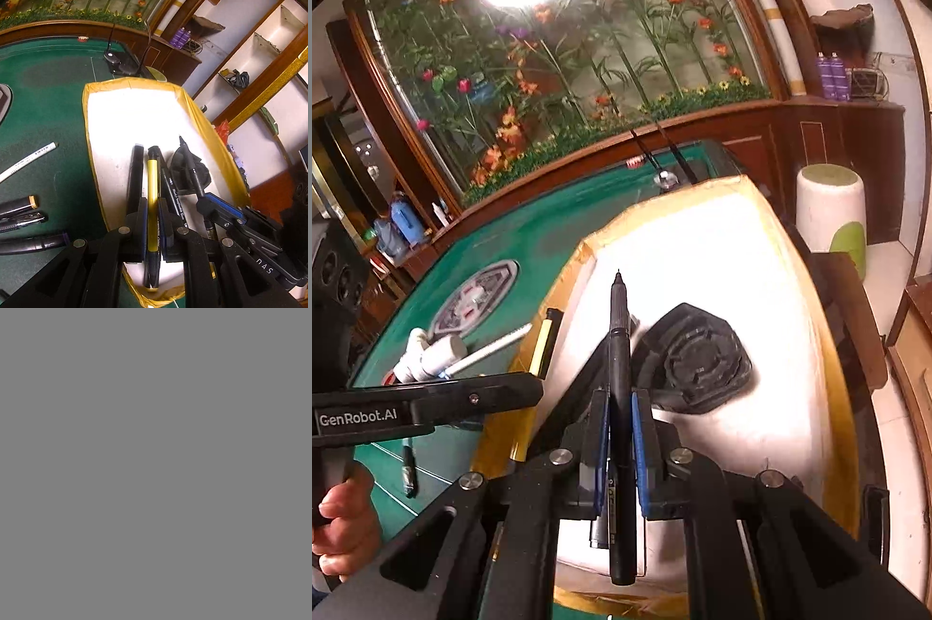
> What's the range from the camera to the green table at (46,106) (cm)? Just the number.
17.3
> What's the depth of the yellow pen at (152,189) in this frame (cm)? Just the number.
12.0
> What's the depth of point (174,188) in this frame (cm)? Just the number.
16.1
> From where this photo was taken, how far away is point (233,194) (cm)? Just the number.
19.7
